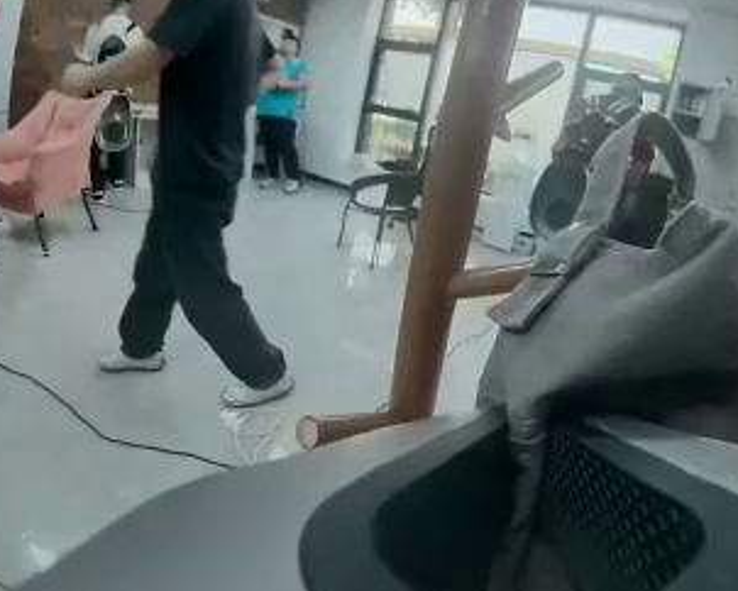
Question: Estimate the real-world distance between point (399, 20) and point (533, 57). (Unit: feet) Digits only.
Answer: 5.9

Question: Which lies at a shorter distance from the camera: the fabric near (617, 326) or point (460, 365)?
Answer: fabric near (617, 326)

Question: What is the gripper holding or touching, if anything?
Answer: No gripper fingers are clearly visible, so I can't tell whether it is holding or touching anything.

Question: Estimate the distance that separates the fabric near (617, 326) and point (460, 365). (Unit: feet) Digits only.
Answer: 5.9

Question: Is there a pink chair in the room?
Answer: Yes, on the left.

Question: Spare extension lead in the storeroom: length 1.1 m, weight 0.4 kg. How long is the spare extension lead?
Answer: The spare extension lead is 1.1 m long.

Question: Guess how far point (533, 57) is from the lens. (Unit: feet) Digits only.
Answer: 9.3

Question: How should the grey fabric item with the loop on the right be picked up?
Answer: Grasp it by the loop at its top and lift slowly so it doesn't snag on anything nearby.

